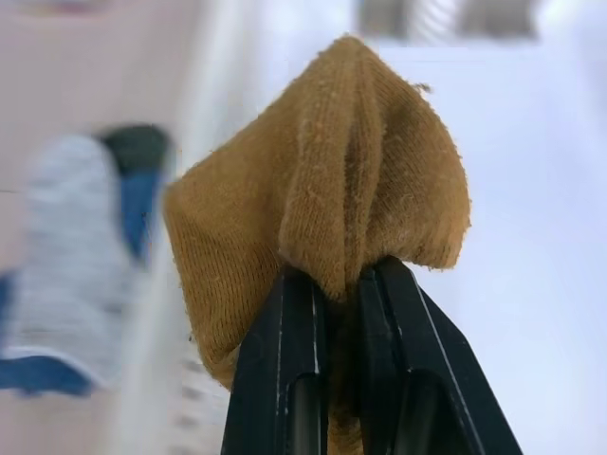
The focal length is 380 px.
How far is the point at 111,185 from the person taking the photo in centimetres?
25.6

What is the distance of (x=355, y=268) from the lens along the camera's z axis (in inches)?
2.81

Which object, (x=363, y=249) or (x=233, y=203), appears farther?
(x=233, y=203)

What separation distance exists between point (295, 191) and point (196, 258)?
4.1cm

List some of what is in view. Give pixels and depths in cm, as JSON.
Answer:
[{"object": "sock", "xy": [332, 190], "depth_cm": 7.0}]

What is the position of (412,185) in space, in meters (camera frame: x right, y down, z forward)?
(0.024, -0.009, 0.077)

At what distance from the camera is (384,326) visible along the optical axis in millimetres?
64

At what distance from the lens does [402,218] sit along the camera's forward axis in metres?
0.08

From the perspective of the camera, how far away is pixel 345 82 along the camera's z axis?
76 millimetres

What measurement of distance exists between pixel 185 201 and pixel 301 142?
0.155 feet

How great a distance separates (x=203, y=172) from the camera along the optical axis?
0.360 feet

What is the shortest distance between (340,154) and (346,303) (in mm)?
29

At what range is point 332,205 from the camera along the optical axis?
0.228ft

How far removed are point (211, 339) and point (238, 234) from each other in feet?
0.09

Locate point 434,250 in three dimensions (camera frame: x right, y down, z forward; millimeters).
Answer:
(30, 5, 82)

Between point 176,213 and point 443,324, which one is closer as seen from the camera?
point 443,324

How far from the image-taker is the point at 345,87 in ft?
0.25

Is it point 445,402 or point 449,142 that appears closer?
point 445,402
